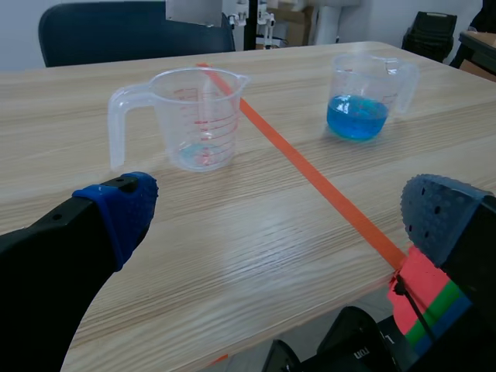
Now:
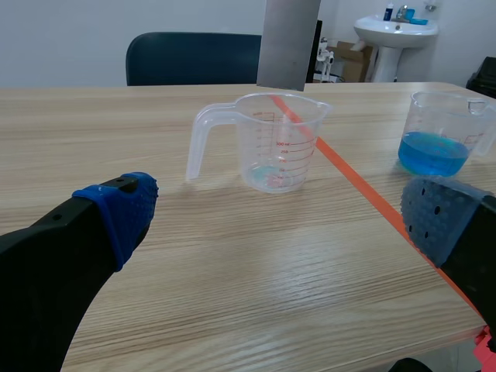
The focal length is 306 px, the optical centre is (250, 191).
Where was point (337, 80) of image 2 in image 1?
[281, 43]
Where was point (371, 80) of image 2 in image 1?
[314, 41]
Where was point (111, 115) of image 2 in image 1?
[26, 103]
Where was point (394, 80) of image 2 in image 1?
[336, 40]
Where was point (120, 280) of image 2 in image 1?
hidden
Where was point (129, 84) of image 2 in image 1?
[47, 65]
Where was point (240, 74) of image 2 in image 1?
[172, 45]
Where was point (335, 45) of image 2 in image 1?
[276, 6]
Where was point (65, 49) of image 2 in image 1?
out of view
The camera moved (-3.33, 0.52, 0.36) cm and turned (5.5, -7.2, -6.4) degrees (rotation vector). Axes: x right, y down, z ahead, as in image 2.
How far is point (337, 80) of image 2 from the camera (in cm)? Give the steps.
In image 1: (281, 43)
Lens distortion: small
Without the rotation = (281, 43) rotated by (-5.5, 7.2, 6.4) degrees = (333, 81)
Parallax in x = 333 - 337 = -4 px, too small to triangulate
Depth by eye: about 247.5 cm
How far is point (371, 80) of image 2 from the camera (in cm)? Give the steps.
In image 1: (314, 41)
Lens distortion: small
Without the rotation = (314, 41) rotated by (-5.5, 7.2, 6.4) degrees = (367, 81)
Parallax in x = 367 - 371 = -4 px, too small to triangulate
Depth by eye: about 249.9 cm
